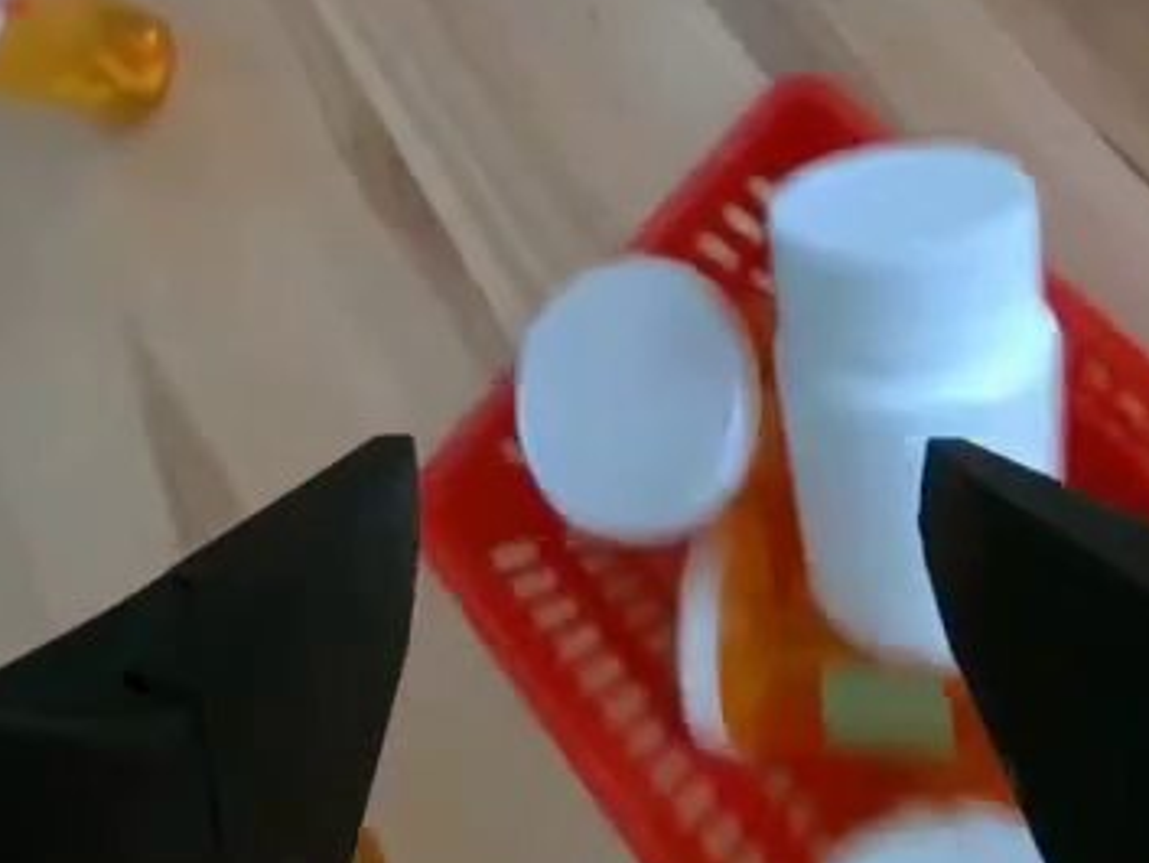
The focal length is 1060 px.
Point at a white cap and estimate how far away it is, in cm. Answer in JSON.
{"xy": [636, 363], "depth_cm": 17.2}
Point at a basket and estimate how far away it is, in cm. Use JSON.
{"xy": [571, 597], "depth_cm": 20.3}
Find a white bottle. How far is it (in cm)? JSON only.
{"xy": [916, 327], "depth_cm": 13.3}
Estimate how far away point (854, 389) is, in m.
0.14
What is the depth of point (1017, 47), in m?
0.22
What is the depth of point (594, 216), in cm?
25.9
